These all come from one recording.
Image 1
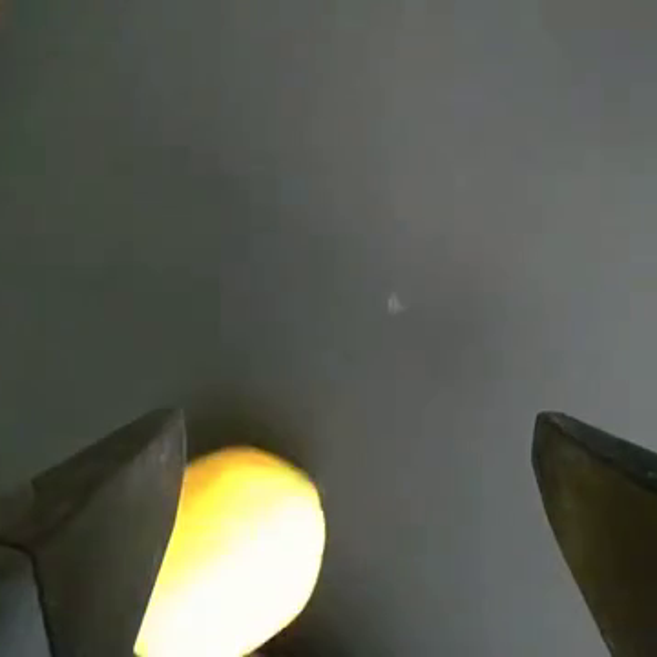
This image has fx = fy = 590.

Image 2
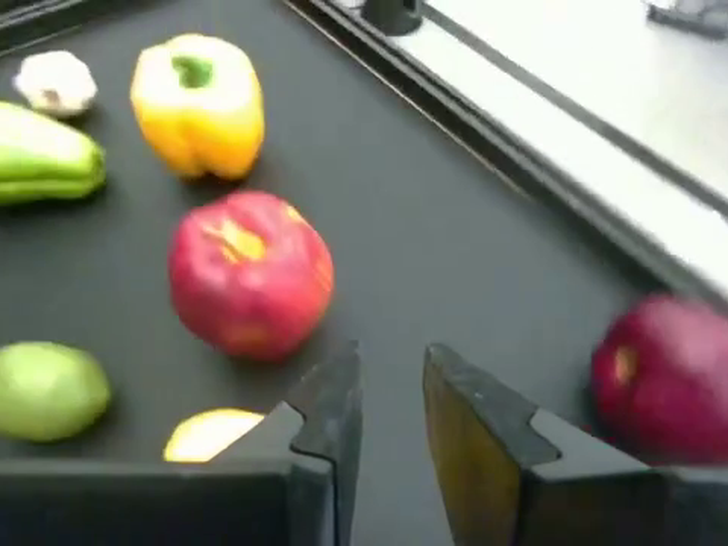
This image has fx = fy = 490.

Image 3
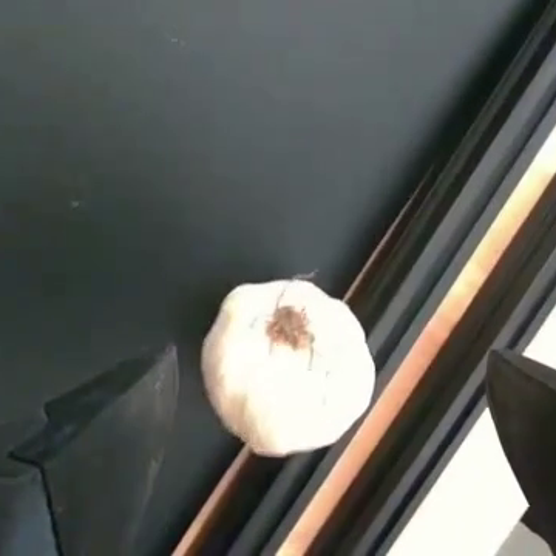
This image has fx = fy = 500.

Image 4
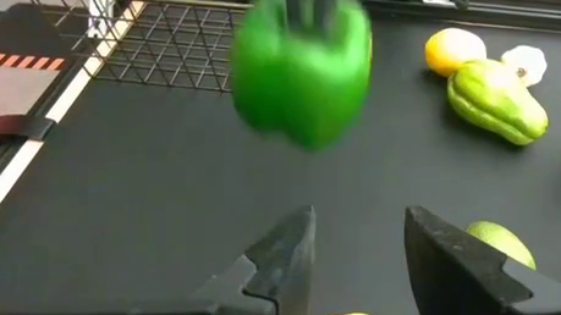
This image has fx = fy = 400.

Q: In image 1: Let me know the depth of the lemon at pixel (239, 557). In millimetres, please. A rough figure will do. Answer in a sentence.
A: From the lens, the lemon at pixel (239, 557) is about 163 mm away.
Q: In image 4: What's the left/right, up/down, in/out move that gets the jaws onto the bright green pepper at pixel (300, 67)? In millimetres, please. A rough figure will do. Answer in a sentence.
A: My fingers reach the bright green pepper at pixel (300, 67) once I move 22 mm left, 29 mm up and 89 mm forward.
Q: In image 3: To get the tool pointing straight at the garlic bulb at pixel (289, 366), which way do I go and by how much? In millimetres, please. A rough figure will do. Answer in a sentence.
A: To point right at the garlic bulb at pixel (289, 366), I need to shift 11 mm left and 8 mm down.
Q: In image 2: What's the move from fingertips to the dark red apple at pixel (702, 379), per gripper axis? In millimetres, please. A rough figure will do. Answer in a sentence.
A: I can touch the dark red apple at pixel (702, 379) with my fingertips by moving 135 mm right, 56 mm down and 78 mm forward.
